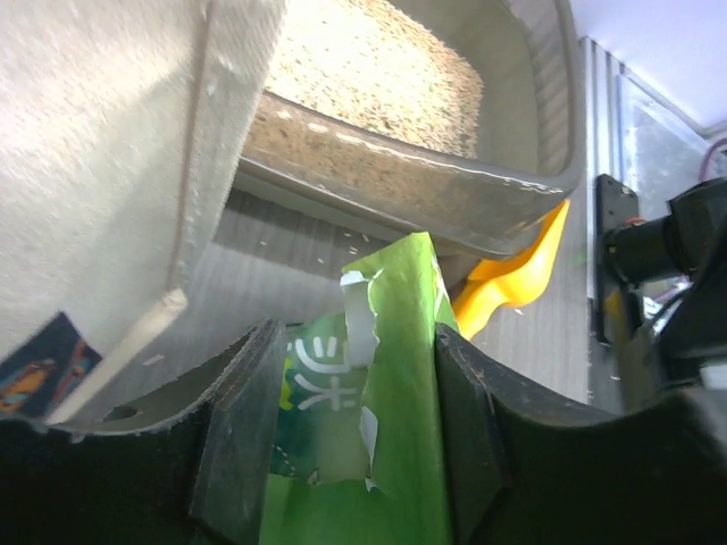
measured depth of the spot at pixel (x=73, y=201) (centimeters): 8
the spot at pixel (x=502, y=130) depth (from camera) (centimeters): 40
depth of the spot at pixel (x=508, y=162) (centimeters): 37
the spot at pixel (x=314, y=457) distance from viewpoint (centimeters): 13
